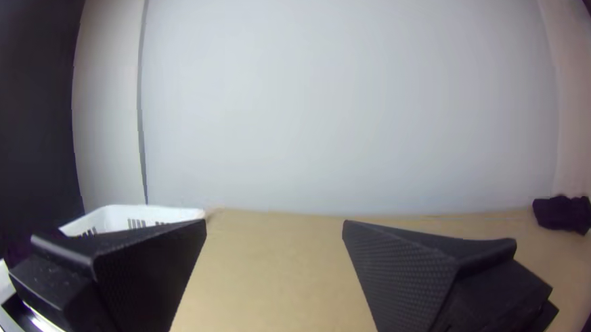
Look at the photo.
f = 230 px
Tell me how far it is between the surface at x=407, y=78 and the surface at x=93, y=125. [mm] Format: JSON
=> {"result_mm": 1255}
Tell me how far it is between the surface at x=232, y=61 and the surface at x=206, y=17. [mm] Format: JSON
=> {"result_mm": 210}
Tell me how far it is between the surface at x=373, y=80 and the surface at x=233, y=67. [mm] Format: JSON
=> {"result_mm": 418}
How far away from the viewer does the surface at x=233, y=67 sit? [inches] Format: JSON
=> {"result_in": 25.6}
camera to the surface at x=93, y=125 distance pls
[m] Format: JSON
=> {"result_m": 0.755}
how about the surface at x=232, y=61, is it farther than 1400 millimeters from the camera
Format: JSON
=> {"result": false}
